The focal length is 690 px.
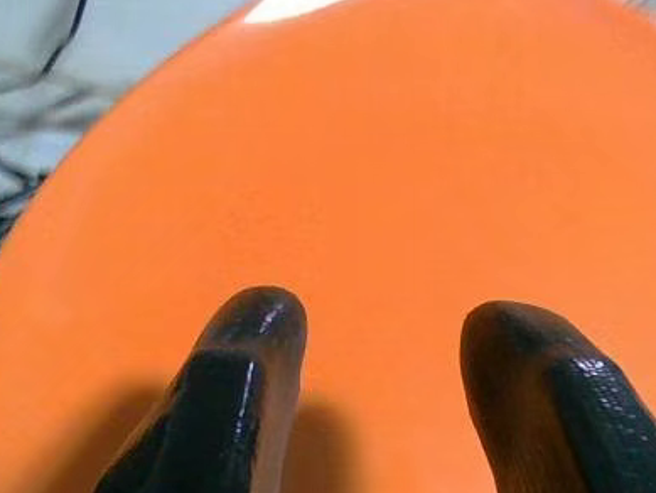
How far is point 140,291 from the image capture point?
140 millimetres

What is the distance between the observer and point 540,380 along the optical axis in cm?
7.5

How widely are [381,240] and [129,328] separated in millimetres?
60

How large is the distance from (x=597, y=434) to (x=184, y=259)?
0.100 metres

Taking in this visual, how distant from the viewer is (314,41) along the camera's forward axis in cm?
18.2

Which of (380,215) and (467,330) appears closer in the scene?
(467,330)

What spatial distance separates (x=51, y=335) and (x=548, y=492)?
0.323 feet

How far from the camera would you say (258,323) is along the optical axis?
8.7cm

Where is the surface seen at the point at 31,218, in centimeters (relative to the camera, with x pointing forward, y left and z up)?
(14.2, 6.2, 0.6)

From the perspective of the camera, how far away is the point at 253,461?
6.4 cm

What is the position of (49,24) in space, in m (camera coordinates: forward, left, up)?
(0.437, 0.179, 0.142)

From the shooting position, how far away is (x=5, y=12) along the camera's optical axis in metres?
0.432

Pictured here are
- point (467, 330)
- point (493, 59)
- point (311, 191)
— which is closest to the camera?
point (467, 330)

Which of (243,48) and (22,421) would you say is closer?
(22,421)

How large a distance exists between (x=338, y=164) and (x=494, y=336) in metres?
0.086

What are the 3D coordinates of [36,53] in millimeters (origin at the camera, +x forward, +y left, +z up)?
(443, 190, 125)

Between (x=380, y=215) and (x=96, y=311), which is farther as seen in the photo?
(x=380, y=215)

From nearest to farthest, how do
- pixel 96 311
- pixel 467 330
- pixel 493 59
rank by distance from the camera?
pixel 467 330 < pixel 96 311 < pixel 493 59

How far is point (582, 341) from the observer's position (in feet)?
0.264

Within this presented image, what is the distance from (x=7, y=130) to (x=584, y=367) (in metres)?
0.460

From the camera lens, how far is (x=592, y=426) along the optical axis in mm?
66

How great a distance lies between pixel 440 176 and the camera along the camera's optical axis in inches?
6.84
